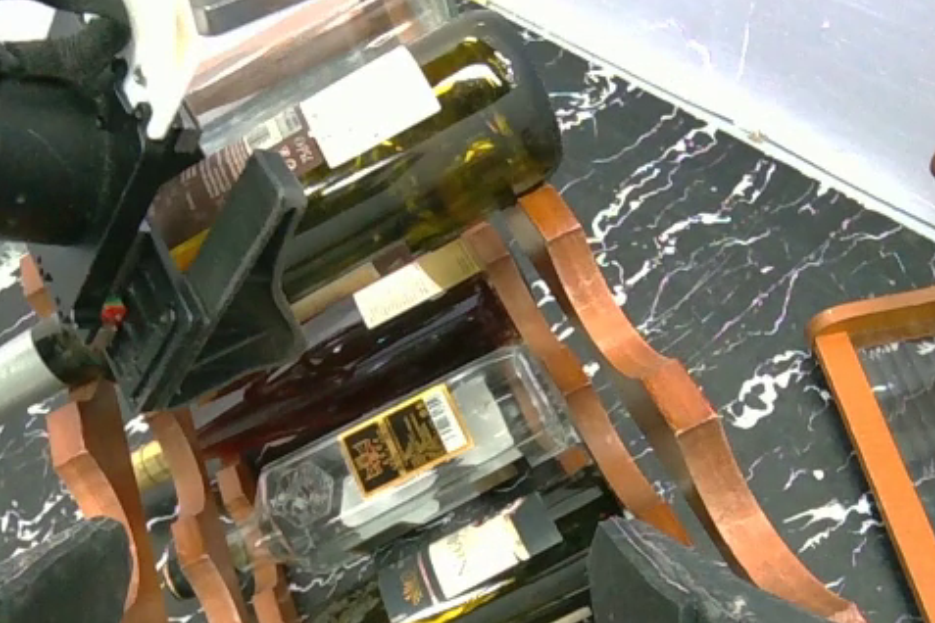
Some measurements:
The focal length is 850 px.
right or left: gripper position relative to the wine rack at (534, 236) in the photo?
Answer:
left
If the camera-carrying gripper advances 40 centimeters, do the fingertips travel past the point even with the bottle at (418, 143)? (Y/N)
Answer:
Y
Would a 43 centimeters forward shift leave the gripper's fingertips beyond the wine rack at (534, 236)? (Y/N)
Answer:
Y
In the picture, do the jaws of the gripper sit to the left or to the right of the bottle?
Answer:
left
